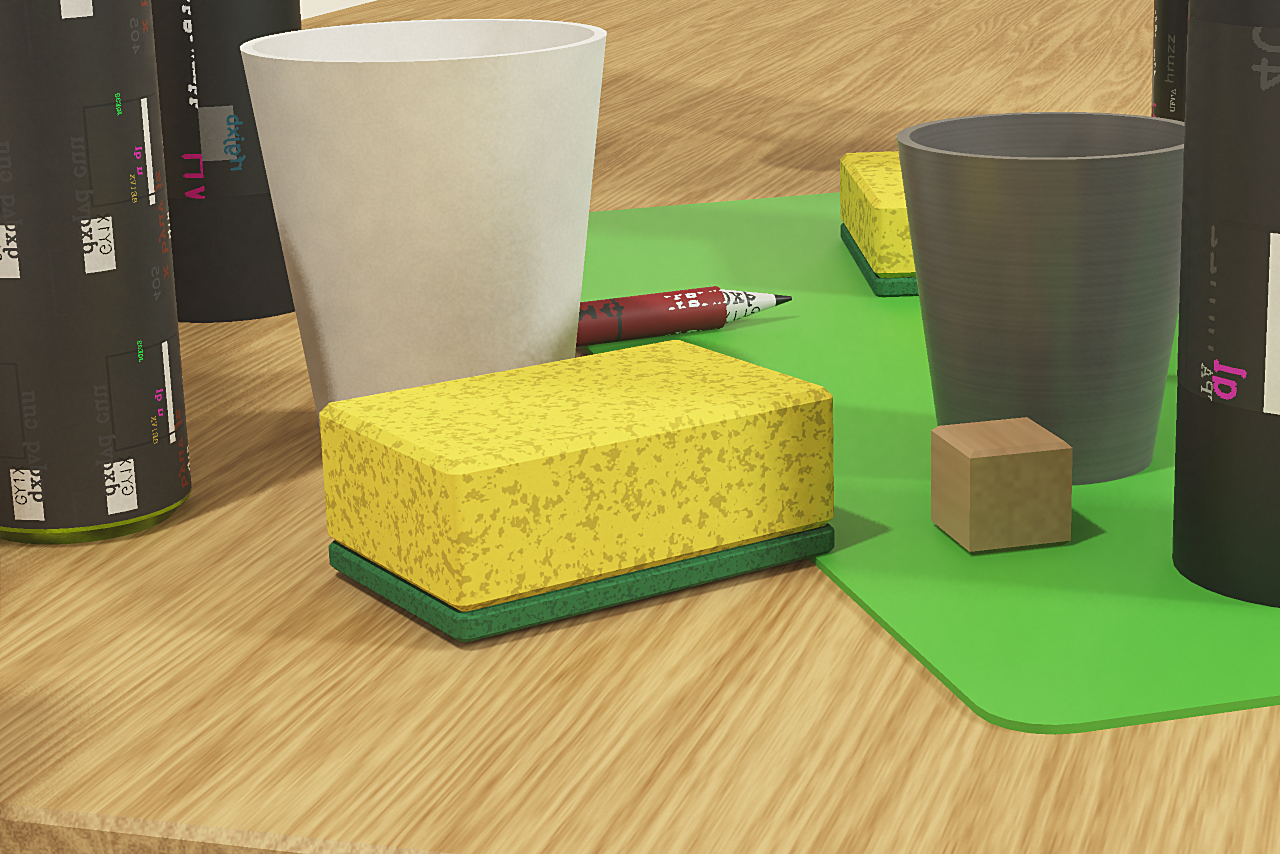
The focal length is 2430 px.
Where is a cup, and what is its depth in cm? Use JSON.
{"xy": [1050, 273], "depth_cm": 54.8}
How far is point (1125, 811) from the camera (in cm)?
40.0
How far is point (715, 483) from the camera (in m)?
0.505
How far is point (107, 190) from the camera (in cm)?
53.6
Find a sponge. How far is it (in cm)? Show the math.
Location: (576, 484)
Opposite edges: (329, 534), (832, 443)
Apparent span = √((832 − 329)² + (534 − 443)²) = 511 px
Real span ≈ 10.9 cm
Depth = focal length × real span / apparent span = 2430 × 10.9 / 511 = 51.8 cm
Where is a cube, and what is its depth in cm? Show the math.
Location: (1001, 485)
Opposite edges: (931, 486), (1071, 486)
Apparent span = 1071 − 931 = 140 px
Real span ≈ 3.1 cm
Depth = focal length × real span / apparent span = 2430 × 3.1 / 140 = 53.8 cm
